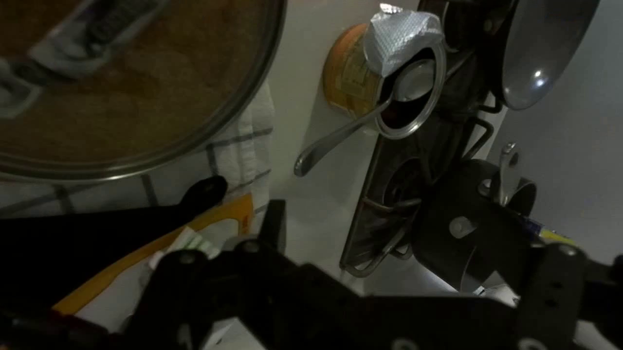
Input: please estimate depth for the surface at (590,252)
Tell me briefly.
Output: It's 514 mm away.
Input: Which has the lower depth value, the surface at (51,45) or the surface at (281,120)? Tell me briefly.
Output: The surface at (51,45), it seems.
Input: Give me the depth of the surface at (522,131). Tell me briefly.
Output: The depth is 561 mm.
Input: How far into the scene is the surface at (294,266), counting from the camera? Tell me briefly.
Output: Roughly 99 mm from the viewpoint.
